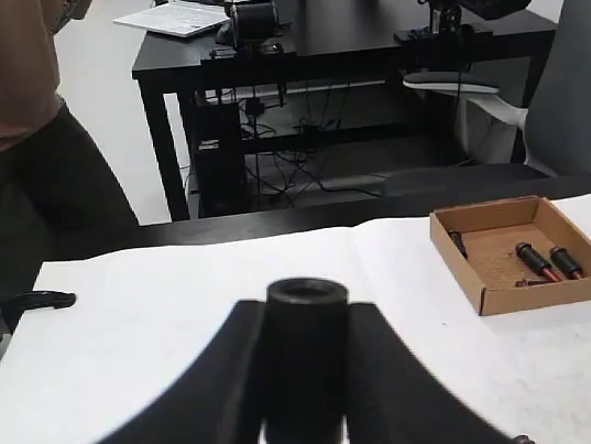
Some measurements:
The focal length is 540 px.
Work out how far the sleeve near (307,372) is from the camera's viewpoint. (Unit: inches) It's about 4.3 inches away.
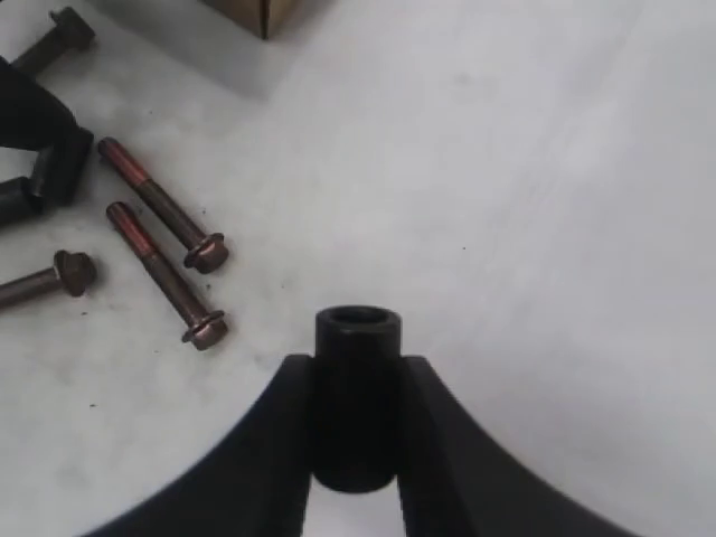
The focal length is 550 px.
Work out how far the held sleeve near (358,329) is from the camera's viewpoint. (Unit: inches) It's about 4.2 inches away.
